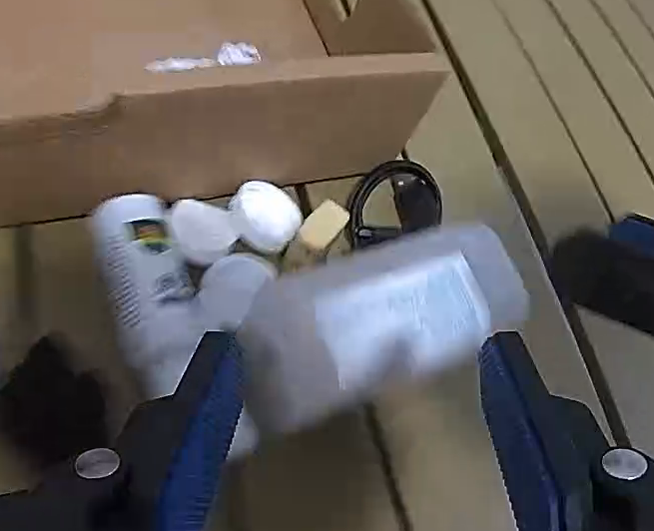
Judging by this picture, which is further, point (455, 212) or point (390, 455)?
point (455, 212)

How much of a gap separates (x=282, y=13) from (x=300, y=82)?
131 mm

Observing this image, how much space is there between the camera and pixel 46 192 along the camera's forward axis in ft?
0.65

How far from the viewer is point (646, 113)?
37.7 cm

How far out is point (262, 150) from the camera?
224 mm

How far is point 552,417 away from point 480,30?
1.052 feet

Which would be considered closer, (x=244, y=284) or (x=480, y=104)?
(x=244, y=284)

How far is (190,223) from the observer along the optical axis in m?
0.22

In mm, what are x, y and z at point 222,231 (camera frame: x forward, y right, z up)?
(228, -39, 13)

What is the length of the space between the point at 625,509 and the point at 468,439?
16.7 cm

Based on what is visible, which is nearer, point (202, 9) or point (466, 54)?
point (202, 9)

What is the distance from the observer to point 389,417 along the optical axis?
229 millimetres

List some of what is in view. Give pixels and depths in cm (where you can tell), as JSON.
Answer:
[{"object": "black cable", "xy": [394, 194]}, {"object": "white bottle", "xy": [138, 283], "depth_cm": 19.4}, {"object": "open cardboard tray", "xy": [43, 153], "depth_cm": 17.9}, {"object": "pale label", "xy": [382, 331], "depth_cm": 17.1}]

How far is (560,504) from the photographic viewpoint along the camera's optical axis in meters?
0.08

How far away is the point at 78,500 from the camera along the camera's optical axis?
0.243 feet

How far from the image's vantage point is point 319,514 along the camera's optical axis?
8.03 inches

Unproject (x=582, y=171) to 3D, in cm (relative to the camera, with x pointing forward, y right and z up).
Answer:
(32.5, 14.5, 5.1)

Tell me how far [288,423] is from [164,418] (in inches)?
3.58
